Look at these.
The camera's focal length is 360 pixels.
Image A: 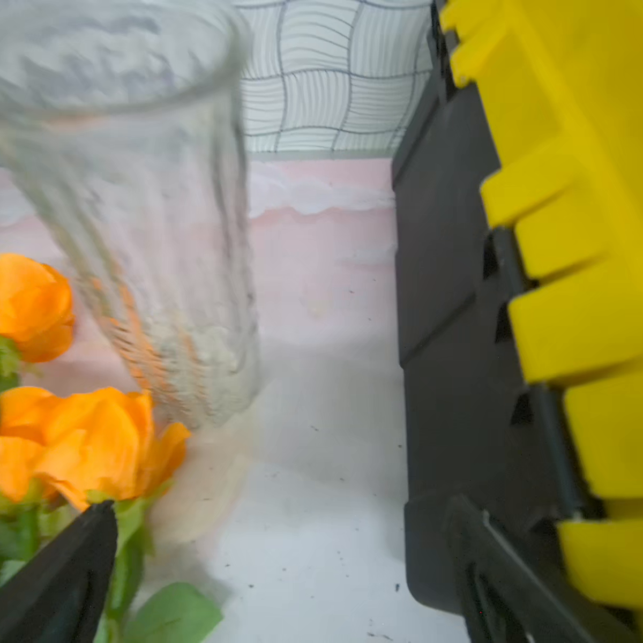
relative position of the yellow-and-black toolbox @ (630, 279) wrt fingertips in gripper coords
right 3.4 inches / up 2.2 inches / forward 0.8 inches
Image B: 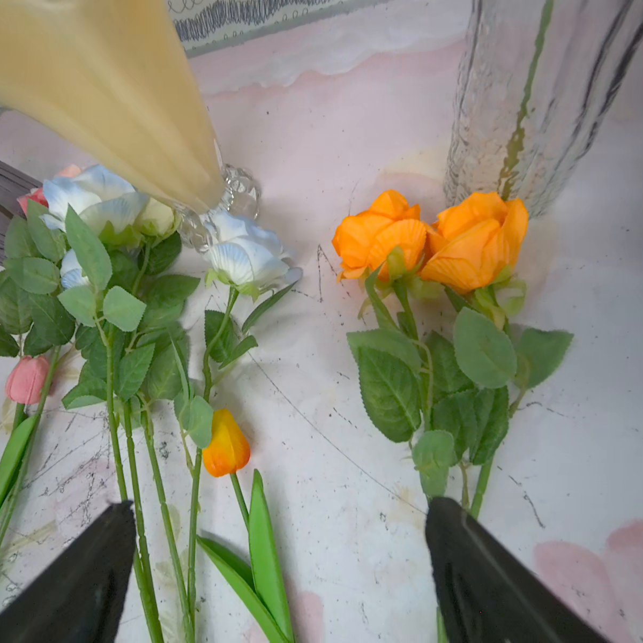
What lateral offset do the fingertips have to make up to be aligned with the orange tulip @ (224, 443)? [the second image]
left 1.6 inches
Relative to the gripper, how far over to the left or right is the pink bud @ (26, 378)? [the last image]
left 9.4 inches
